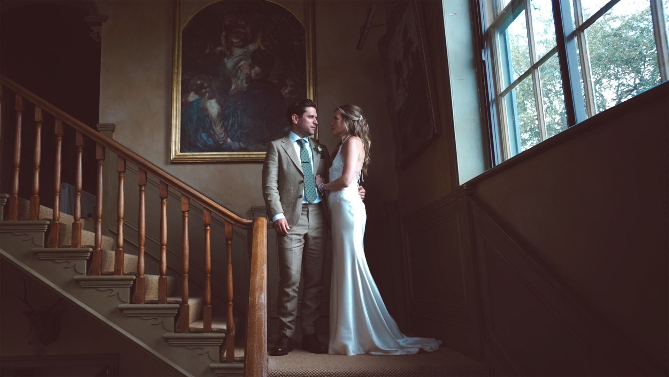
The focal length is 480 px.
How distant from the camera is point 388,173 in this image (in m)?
4.91

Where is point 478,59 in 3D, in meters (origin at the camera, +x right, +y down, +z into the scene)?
(1.02, -0.91, 3.43)

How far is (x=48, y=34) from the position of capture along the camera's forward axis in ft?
24.0

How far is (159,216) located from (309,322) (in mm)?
2138

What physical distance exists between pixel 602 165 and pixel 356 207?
1.74 m

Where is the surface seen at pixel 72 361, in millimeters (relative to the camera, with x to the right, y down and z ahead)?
(-2422, 1596, 4488)

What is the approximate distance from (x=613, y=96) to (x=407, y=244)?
2599 millimetres

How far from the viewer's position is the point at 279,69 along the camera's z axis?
5.06 meters

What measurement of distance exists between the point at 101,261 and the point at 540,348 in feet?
9.08

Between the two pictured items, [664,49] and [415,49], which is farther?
[415,49]

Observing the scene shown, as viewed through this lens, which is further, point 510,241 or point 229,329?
point 229,329

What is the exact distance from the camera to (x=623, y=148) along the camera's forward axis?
169 cm

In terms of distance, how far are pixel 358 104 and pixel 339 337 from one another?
268 centimetres

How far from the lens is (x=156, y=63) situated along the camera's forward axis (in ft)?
16.5

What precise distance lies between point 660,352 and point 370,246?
10.7 feet

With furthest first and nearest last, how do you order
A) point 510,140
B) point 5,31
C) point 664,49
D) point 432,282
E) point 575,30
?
point 5,31 > point 432,282 > point 510,140 > point 575,30 > point 664,49

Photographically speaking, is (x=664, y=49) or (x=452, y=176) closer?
(x=664, y=49)

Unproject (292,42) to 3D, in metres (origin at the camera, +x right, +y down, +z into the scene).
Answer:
(-0.44, -1.54, 5.12)

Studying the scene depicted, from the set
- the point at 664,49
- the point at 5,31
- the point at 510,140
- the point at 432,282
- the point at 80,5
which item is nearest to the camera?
the point at 664,49

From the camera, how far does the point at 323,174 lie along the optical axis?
3666mm

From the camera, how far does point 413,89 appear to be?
400 centimetres

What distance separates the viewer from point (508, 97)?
3074 mm

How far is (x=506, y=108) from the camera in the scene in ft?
10.2
